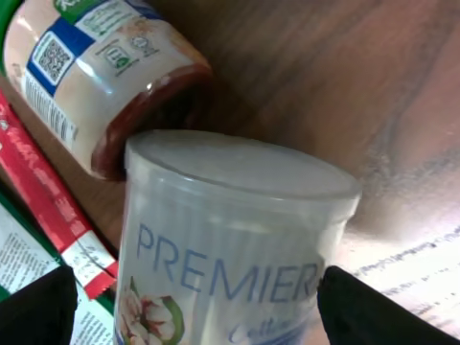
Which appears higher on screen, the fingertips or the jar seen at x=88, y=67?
the jar seen at x=88, y=67

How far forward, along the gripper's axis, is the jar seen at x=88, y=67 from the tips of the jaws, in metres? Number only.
0.031

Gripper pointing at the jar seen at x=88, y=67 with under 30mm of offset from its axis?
nope

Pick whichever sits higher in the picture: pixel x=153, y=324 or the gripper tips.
the gripper tips

